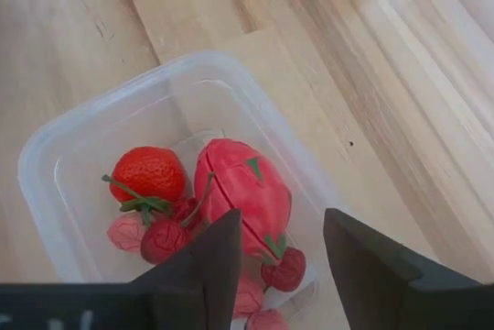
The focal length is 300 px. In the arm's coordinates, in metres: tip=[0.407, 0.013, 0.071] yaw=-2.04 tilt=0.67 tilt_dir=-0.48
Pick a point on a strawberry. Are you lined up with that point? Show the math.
Strawberry: at (283, 276)
Going straight down, the gripper lands at: (280, 229)
Error right in the picture ~ 0.003 m
Error up in the picture ~ -0.023 m
Picture right, in the arm's axes = (cos(yaw), sin(yaw)) = (cos(-2.04), sin(-2.04)) = (-0.452, -0.892)
Picture up, in the arm's axes = (-sin(yaw), cos(yaw)) = (0.892, -0.452)
Move = error right * picture right + error up * picture up = 0.003 * (-0.452, -0.892) + (-0.023) * (0.892, -0.452) = (-0.022, 0.008) m
Goal = tip + move = (0.407, 0.013) + (-0.022, 0.008) = (0.385, 0.021) m
Length of the move = sqrt((-0.022)**2 + 0.008**2) = 0.023 m
Lined up (within 0.02 m)? 0.023 >= 0.02, so no
